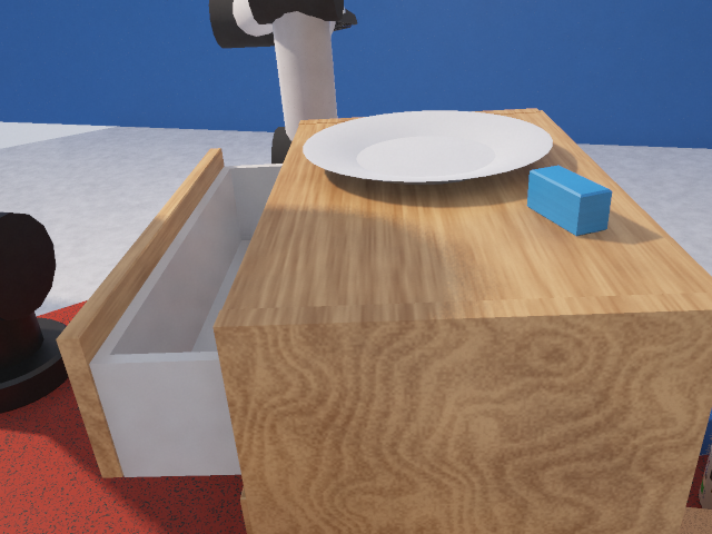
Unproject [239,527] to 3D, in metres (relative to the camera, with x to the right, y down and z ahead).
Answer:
(-0.092, 0.206, 0.490)

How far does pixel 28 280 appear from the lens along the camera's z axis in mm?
626

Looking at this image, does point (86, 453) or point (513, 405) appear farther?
point (86, 453)

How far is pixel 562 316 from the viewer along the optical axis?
27.8 cm

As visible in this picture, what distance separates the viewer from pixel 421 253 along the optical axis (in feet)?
1.122

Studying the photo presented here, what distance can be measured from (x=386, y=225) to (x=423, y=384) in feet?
0.381

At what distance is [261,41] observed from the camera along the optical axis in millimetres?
968

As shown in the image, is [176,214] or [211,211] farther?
[211,211]

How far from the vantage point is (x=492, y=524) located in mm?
340

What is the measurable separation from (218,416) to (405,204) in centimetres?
17.7

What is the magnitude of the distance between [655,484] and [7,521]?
1.606 ft

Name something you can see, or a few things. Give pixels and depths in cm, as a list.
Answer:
- block (569,199): 34.7 cm
- plate (427,146): 50.6 cm

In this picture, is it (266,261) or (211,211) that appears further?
(211,211)

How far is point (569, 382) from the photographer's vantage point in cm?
29.4

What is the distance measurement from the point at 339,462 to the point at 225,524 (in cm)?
22.2

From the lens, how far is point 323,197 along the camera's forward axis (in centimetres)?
42.7

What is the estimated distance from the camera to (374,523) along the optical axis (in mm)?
342

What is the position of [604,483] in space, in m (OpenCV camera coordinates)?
(0.130, 0.113, 0.324)
